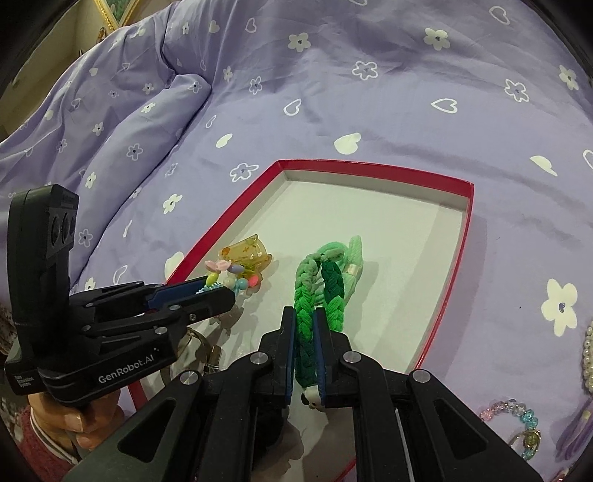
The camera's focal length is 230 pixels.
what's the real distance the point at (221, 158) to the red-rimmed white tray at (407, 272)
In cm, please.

Around 33.1 centimeters.

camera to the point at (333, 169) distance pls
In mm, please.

Around 215 millimeters.

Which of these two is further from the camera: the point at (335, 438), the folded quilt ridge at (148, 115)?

The folded quilt ridge at (148, 115).

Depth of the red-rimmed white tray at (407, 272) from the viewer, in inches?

Around 5.6 inches.

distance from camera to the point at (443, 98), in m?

Around 0.200 meters.

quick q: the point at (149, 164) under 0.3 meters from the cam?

No.

